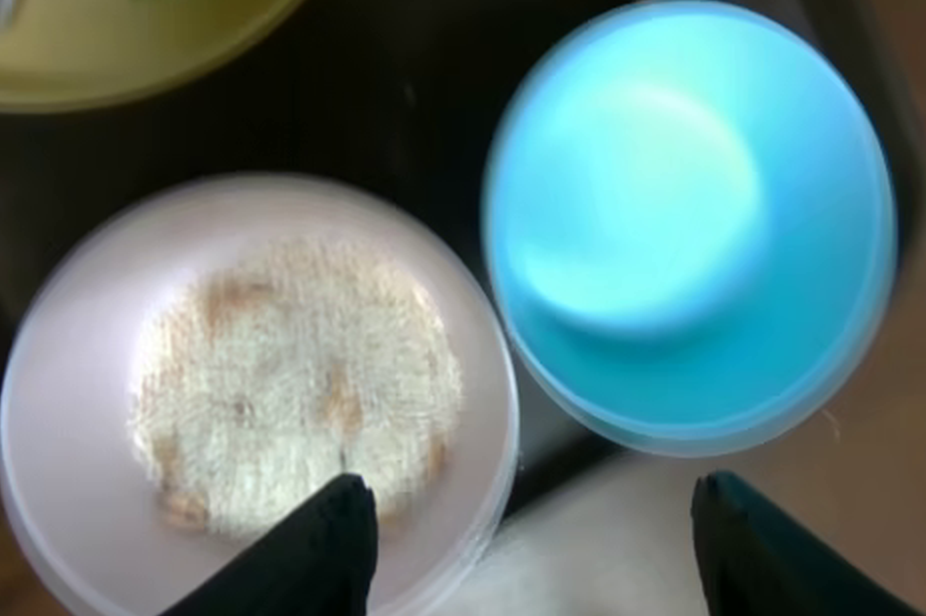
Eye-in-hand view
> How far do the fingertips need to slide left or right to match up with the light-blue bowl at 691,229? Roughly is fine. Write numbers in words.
Right fifty-five millimetres
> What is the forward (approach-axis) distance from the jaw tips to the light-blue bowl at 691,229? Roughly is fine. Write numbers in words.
One hundred thirty-four millimetres
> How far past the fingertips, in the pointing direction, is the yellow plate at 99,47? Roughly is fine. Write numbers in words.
One hundred eighteen millimetres
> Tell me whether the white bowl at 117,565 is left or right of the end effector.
Left
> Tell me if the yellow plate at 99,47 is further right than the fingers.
No
